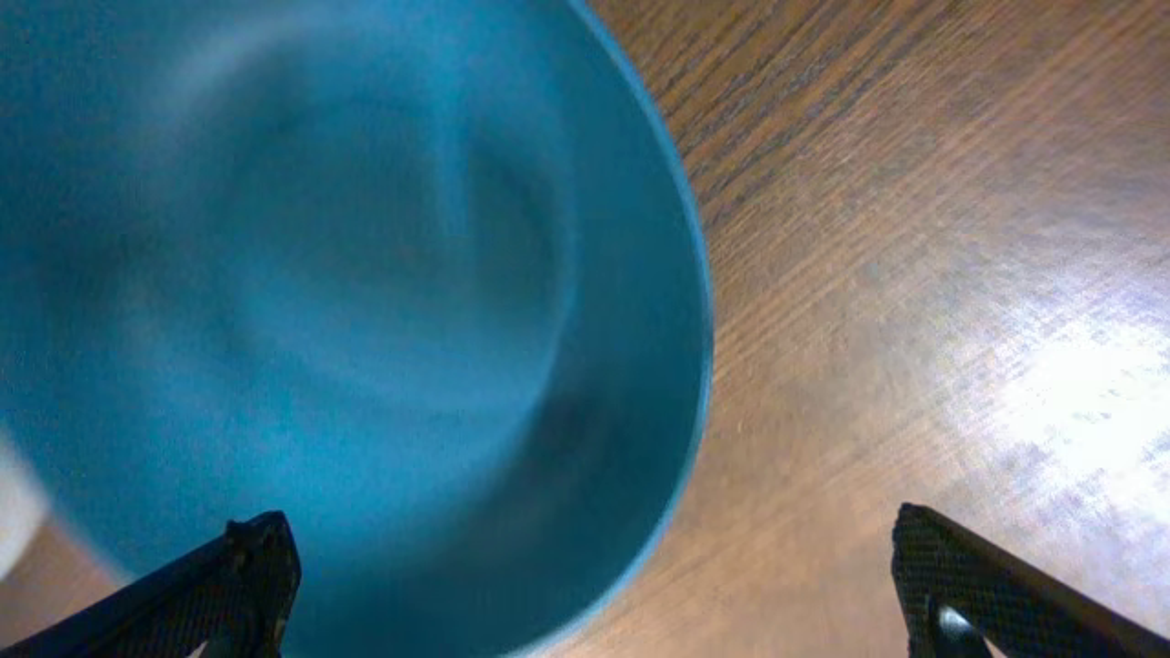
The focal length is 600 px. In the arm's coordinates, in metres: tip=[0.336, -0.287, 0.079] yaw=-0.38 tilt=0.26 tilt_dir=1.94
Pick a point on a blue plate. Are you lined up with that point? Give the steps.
Blue plate: at (355, 284)
Spot straight below the gripper: (626, 397)
Offset right in the image ≈ -0.089 m
Offset up in the image ≈ 0.025 m
Image right, in the arm's axes = (cos(yaw), sin(yaw)) = (cos(-0.38), sin(-0.38)) = (0.929, -0.371)
Image up, in the arm's axes = (-sin(yaw), cos(yaw)) = (0.371, 0.929)
Move = offset right × image right + offset up × image up = -0.089 × (0.929, -0.371) + 0.025 × (0.371, 0.929) = (-0.073, 0.056) m
Goal = tip + move = (0.336, -0.287) + (-0.073, 0.056) = (0.263, -0.231) m
Distance to move = √((-0.073)² + 0.056²) = 0.092 m
Lined up (within 0.02 m)? 0.092 ≥ 0.02, so no
